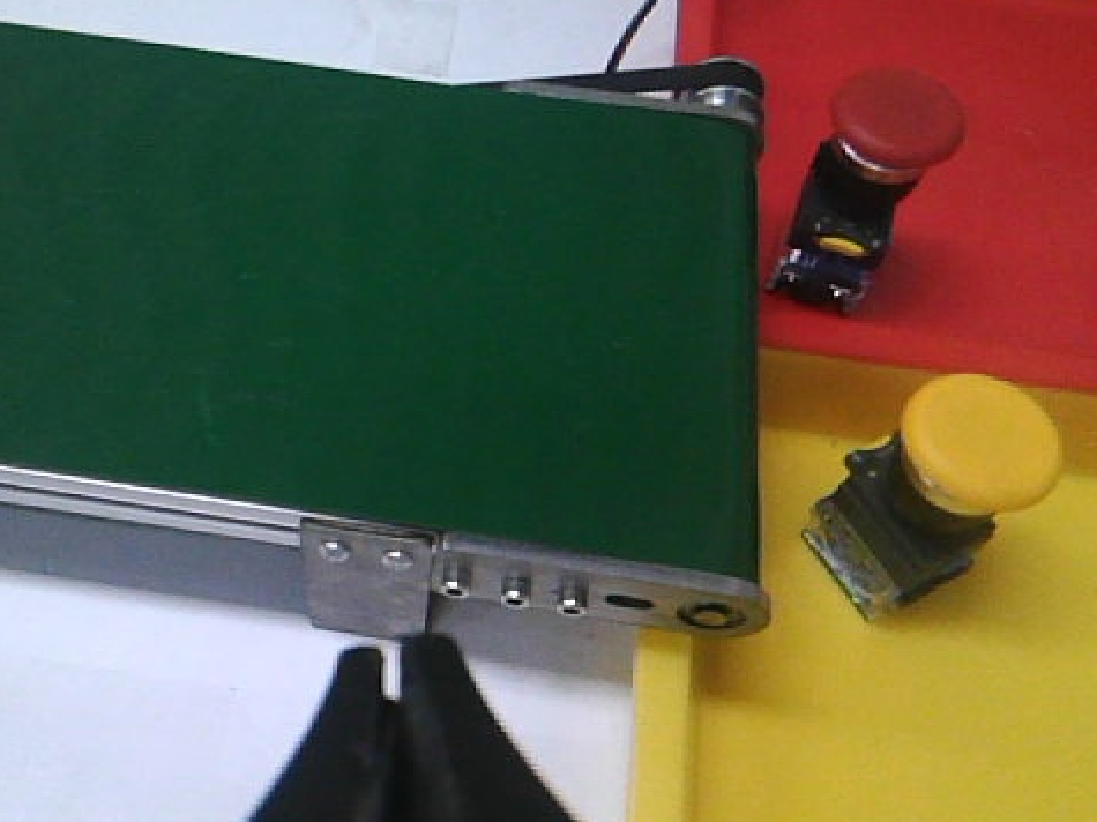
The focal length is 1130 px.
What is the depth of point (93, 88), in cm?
34.1
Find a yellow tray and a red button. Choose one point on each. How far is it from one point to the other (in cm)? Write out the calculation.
Yellow tray: at (885, 806), depth ≈ 31.0 cm
Red button: at (899, 118), depth ≈ 33.5 cm
Offset in the image plane ≈ 19.3 cm
Depth offset = 33.5 - 31.0 = 2.5 cm
Total distance = √(offset in the image plane² + depth offset²) = √(19.3² + 2.5²) = 19.5 cm
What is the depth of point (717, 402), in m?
0.29
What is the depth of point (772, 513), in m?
0.35
